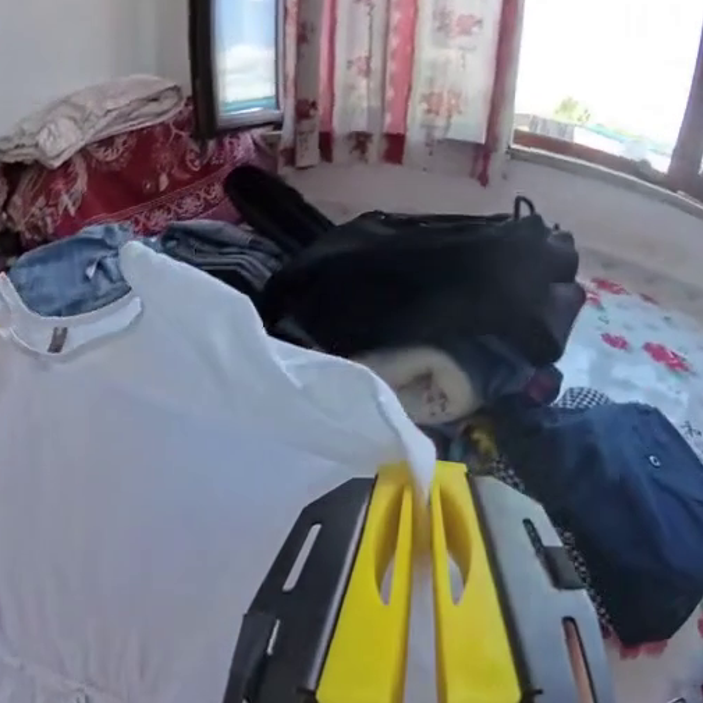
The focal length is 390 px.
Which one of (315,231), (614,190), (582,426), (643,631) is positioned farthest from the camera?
(614,190)

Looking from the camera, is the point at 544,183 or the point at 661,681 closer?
the point at 661,681

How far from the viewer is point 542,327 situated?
16.25 inches

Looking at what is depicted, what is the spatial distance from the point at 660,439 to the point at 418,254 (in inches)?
19.12

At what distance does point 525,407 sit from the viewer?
451 millimetres

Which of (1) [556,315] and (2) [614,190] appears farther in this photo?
(2) [614,190]

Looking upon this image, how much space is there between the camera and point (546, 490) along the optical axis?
0.397 m

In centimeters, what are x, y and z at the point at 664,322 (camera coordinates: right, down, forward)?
(115.9, -19.6, 120.9)

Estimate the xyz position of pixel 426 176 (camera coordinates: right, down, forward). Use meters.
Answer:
(0.309, -0.800, 1.706)

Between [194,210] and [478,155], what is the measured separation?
3.975 ft

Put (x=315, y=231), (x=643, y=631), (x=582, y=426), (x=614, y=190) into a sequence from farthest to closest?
(x=614, y=190)
(x=315, y=231)
(x=582, y=426)
(x=643, y=631)

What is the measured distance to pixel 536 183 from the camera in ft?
5.068

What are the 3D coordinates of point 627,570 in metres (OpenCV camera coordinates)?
(0.304, 0.220, 0.309)

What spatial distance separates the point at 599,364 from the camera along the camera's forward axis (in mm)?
939

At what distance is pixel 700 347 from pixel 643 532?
1216mm

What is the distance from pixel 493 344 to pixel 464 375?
0.173ft

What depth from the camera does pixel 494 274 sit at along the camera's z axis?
42.1 cm

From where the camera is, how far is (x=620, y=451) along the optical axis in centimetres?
41.7

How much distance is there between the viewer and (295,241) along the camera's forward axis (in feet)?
2.291

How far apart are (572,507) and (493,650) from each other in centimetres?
40.9

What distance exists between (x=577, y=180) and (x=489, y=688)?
187.5cm

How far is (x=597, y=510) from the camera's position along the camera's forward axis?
14.23 inches

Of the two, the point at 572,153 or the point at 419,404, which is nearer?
the point at 419,404
